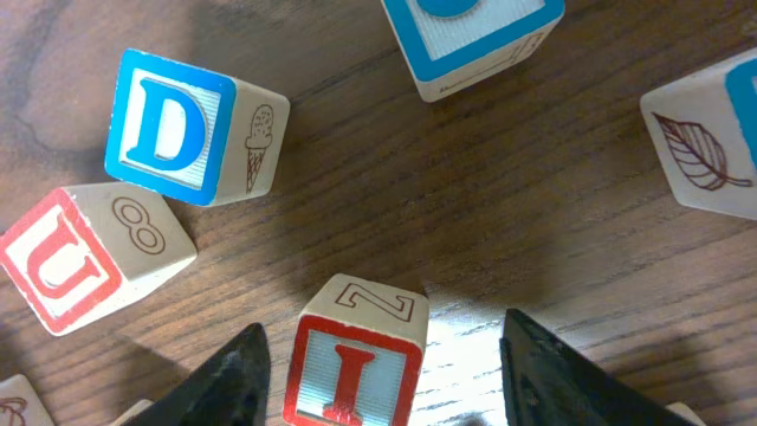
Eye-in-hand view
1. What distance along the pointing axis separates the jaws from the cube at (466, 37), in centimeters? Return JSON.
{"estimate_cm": 0.9}
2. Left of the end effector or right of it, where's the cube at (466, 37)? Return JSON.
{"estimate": "right"}
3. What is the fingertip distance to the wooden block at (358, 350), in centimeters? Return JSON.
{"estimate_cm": 1.0}
